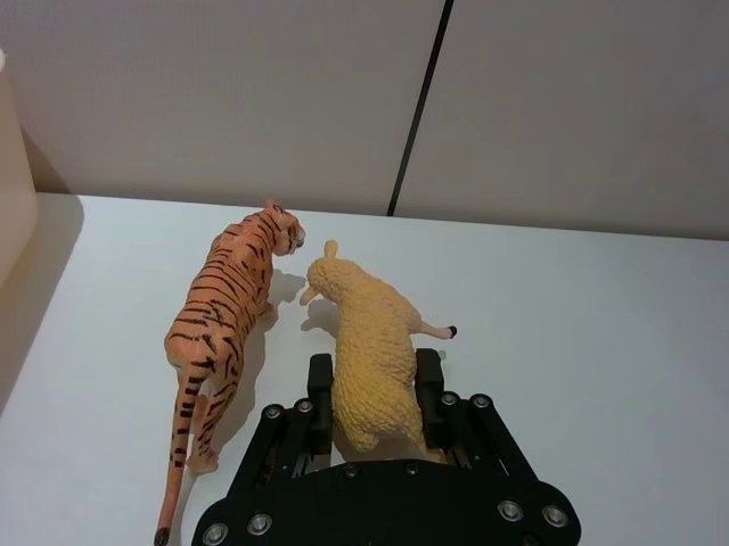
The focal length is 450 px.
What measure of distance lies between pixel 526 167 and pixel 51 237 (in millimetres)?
280

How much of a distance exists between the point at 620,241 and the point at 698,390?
12.6 centimetres

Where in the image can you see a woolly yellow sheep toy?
(365, 329)

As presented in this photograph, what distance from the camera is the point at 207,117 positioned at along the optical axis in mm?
245

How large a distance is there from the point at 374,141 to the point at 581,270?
0.535 feet

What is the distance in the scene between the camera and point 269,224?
179 mm

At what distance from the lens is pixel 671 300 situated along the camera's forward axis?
299 mm

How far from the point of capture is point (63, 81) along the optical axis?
220mm

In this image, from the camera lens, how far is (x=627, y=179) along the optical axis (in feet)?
1.053

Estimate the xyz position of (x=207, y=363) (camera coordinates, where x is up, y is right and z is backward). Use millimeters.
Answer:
(-27, -48, -134)

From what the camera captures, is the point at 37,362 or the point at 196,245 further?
the point at 196,245

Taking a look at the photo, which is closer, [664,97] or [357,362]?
[357,362]

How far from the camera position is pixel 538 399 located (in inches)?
8.61

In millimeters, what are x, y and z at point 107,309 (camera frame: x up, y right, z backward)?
(-16, -115, -197)

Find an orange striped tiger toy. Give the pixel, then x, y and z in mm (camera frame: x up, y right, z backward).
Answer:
[221,324], at (-16, -45, -139)

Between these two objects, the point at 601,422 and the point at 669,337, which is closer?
the point at 601,422

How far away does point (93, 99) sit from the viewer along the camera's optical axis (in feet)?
0.750

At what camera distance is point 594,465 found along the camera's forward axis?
0.657 feet

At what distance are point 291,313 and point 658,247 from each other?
0.293 meters
